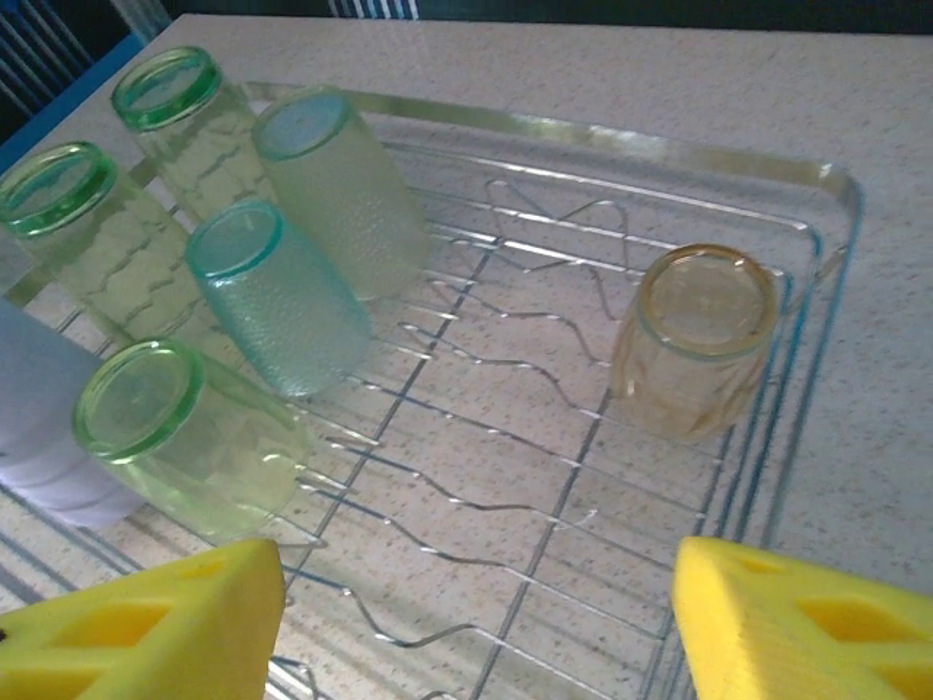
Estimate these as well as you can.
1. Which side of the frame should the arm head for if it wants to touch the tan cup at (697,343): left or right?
right
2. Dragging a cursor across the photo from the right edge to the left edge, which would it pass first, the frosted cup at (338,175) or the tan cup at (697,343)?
the tan cup
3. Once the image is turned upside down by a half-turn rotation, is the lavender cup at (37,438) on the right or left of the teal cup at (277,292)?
right
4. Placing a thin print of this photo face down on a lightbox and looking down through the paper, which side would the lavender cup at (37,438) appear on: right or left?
right
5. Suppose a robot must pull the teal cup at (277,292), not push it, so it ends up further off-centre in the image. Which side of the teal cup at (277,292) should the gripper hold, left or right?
left
